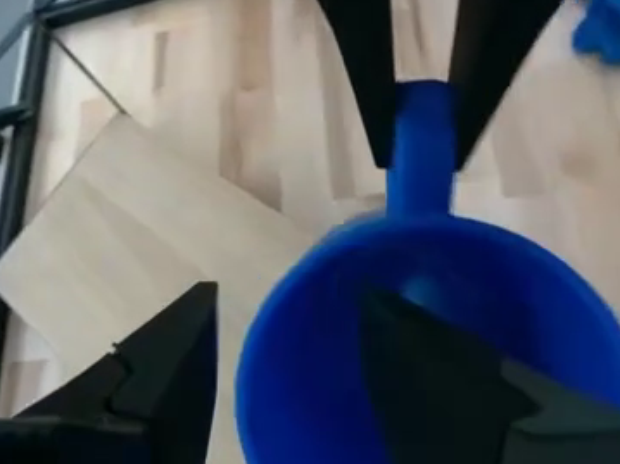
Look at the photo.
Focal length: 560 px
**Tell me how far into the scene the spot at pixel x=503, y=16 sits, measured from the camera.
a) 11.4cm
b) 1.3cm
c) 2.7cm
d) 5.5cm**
a

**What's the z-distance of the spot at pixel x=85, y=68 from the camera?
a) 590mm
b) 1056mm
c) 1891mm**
a

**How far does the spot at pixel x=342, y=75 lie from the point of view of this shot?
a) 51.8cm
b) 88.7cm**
a

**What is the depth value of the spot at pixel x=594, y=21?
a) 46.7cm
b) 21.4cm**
a

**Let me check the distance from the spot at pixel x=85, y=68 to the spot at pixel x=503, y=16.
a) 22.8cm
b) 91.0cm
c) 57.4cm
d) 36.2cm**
c

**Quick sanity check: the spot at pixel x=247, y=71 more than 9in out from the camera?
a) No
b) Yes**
b

